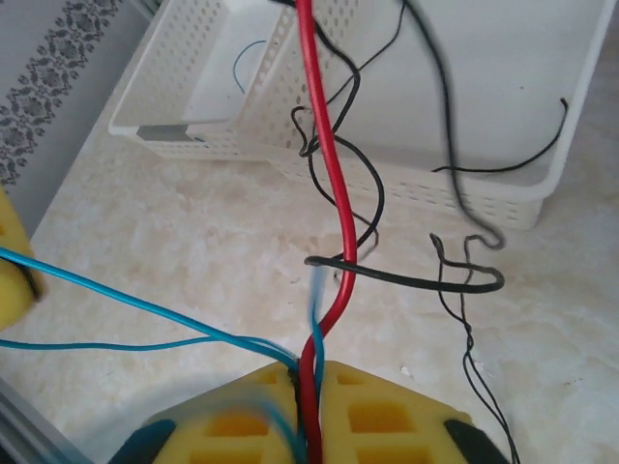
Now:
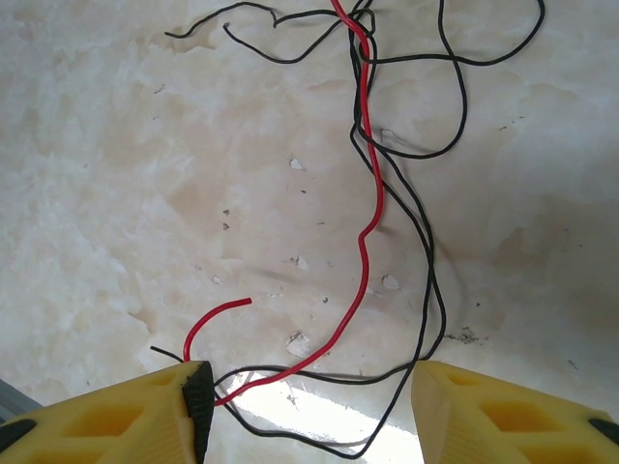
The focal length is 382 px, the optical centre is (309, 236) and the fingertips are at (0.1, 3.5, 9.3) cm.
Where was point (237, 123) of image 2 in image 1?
[358, 325]
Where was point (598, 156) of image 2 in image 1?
out of view
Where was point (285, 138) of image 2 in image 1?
[397, 348]
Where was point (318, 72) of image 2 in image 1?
[426, 303]
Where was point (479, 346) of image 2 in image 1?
out of view
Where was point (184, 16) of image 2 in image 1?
[320, 230]
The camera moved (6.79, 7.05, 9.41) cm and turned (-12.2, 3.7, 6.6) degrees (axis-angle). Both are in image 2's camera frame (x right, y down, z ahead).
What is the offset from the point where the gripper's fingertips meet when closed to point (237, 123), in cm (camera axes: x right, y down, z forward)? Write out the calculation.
Match in image 1: (358, 325)
Lens distortion: small
With the camera's turn undone = (358, 325) rotated by (12.2, -3.7, -6.6) degrees = (337, 237)
Disparity in y = 237 − 123 = 114 px
Pixels from centre = 237 − 236 = 1 px
Depth = (focal length × move down − pixels from centre × move ahead) / disparity = (382 × 7.05 − 1 × 9.41) / 114 = (2693.1 − 9.41) / 114 = 2683.69 / 114 = 23.5 cm
Right of the camera = (x − centre x) × depth / focal length = (237 − 309) × 23.5 / 382 = -4.4 cm
Down from the camera = (y − centre y) × depth / focal length = (123 − 236) × 23.5 / 382 = -7.0 cm
Offset = (right, down, depth) − fingertips = (-4.4, -7.0, 23.5) − (0.1, 3.5, 9.3) = (-4.5, -10.5, 14.2) cm
If I closed now, would that point be between the fingertips? no
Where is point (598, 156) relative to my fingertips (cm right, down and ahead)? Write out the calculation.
Match in image 1: out of view, so can't triangulate
Depth by eye ≈ 15.2 cm
Right of the camera ≈ 11.7 cm
Down from the camera ≈ -3.2 cm
Offset = (right, down, depth) − fingertips = (11.7, -3.2, 15.2) − (0.1, 3.5, 9.3) = (11.6, -6.7, 5.9) cm
If I closed now, would that point be between the fingertips? no
